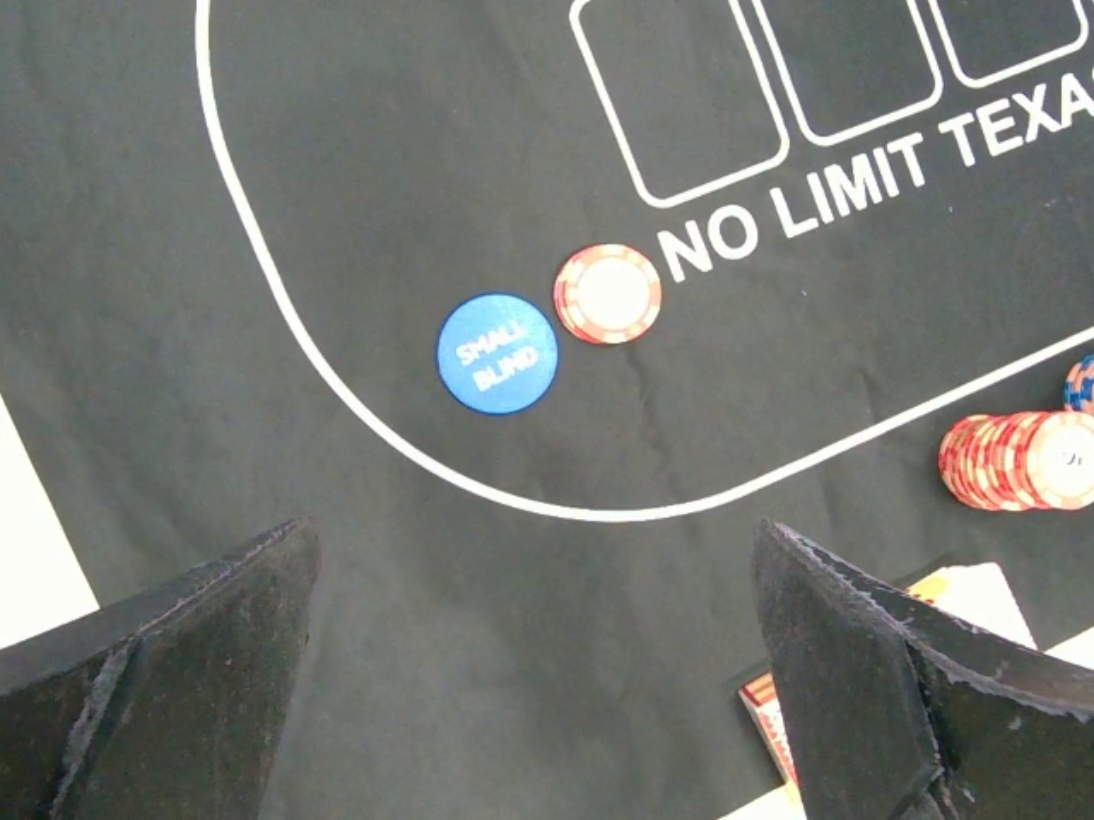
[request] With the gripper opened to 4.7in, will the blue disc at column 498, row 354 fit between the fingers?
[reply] yep
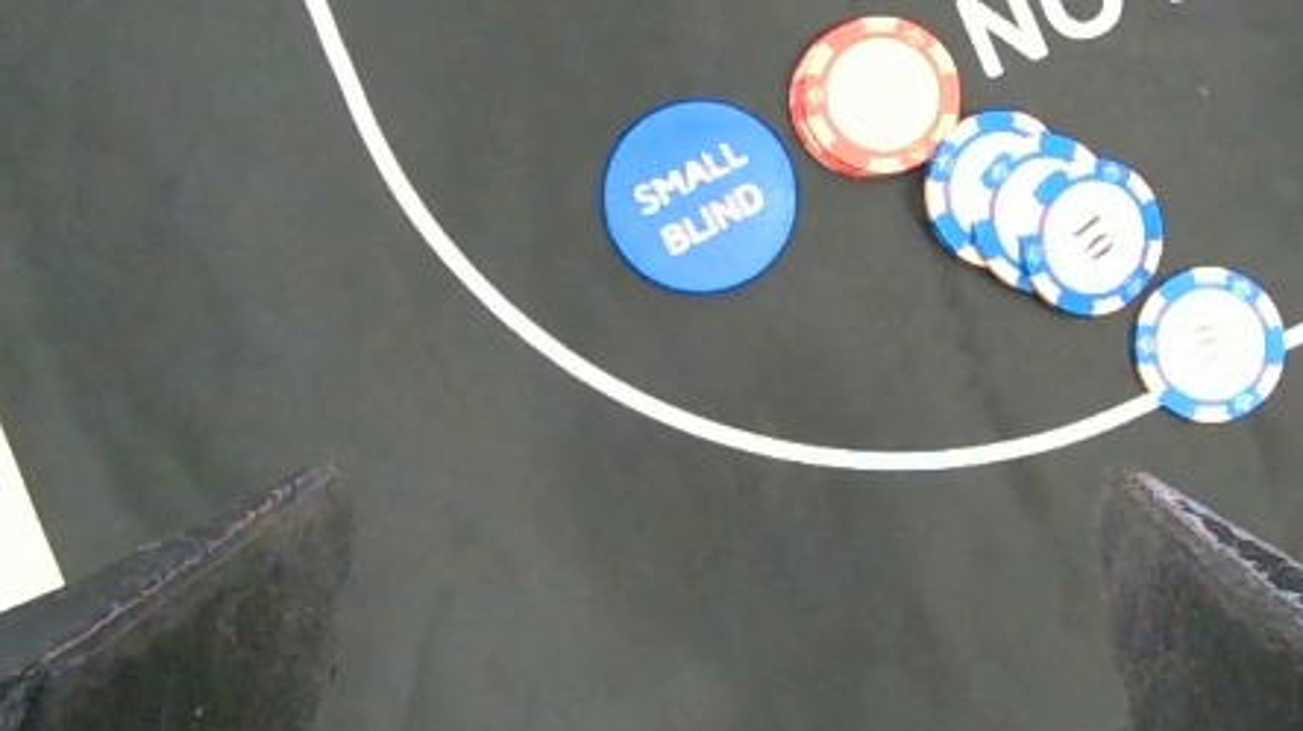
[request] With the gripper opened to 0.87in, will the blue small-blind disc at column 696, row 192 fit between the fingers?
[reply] nope
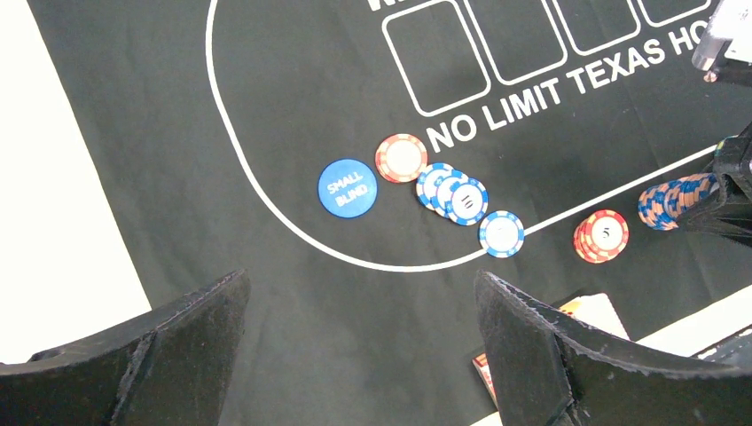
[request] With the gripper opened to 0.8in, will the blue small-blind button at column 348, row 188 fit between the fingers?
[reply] nope
